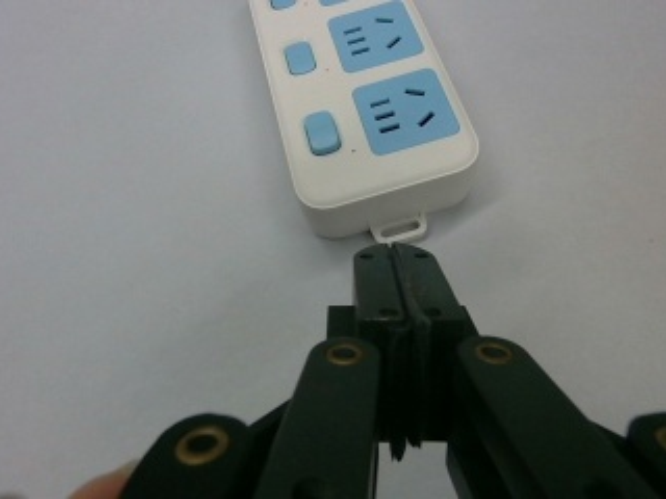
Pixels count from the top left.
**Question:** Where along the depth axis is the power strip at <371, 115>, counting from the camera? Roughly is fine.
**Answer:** Its depth is about 0.18 m.

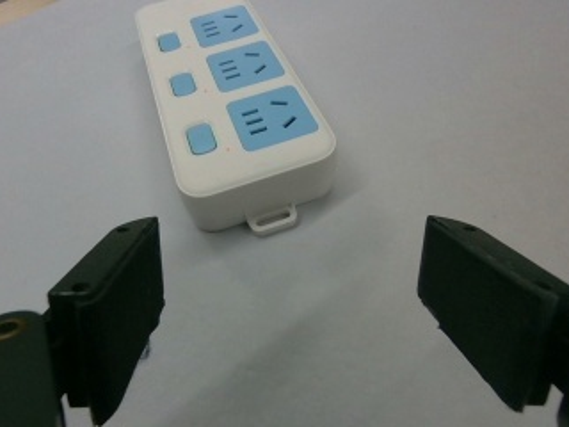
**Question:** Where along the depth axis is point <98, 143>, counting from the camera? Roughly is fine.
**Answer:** Its depth is about 0.22 m.

